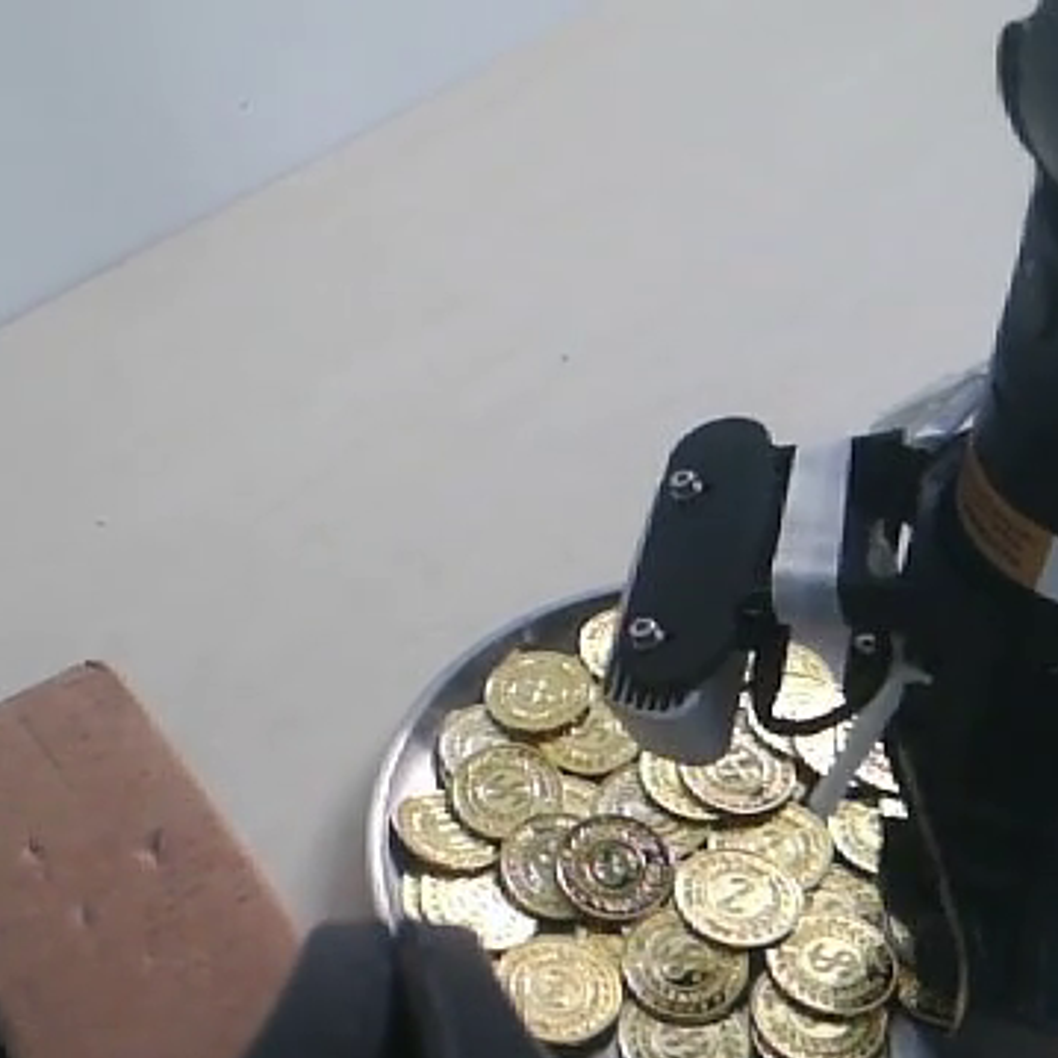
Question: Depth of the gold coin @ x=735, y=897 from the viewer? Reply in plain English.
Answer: The range from the camera to the gold coin @ x=735, y=897 is 41.2 centimetres.

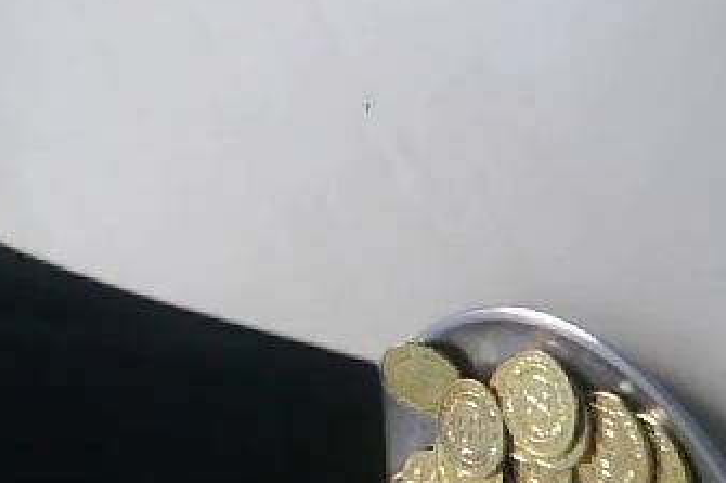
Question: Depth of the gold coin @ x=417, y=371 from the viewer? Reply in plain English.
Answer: The range from the camera to the gold coin @ x=417, y=371 is 39.4 centimetres.

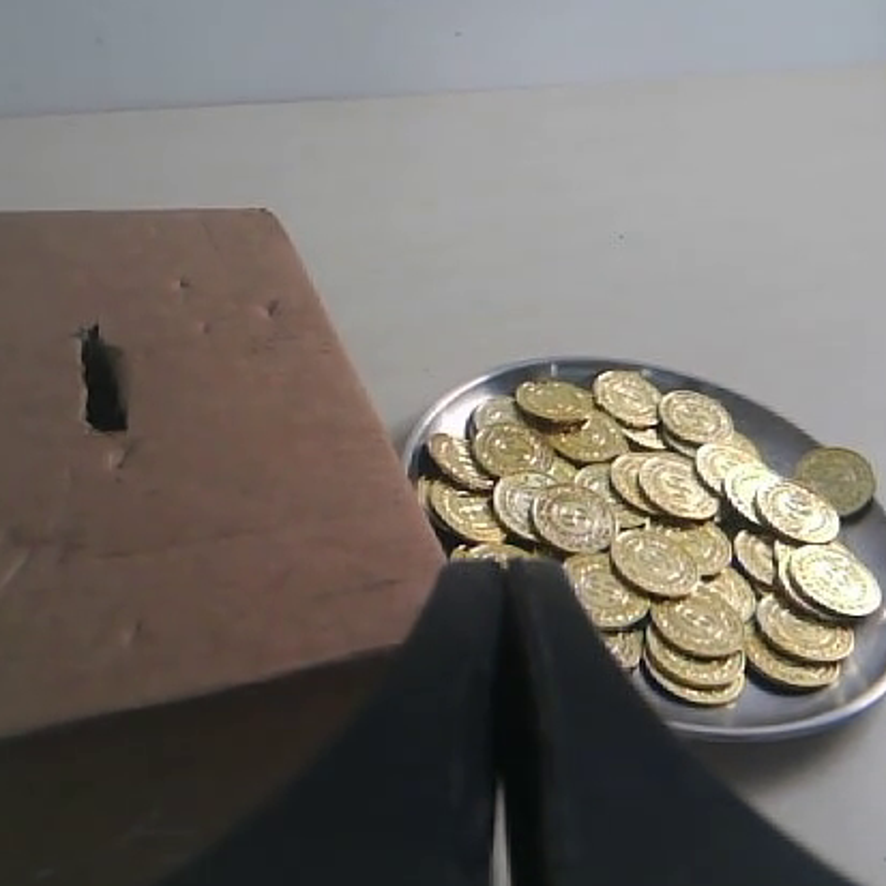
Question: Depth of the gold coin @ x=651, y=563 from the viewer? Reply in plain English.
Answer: The range from the camera to the gold coin @ x=651, y=563 is 39.6 centimetres.

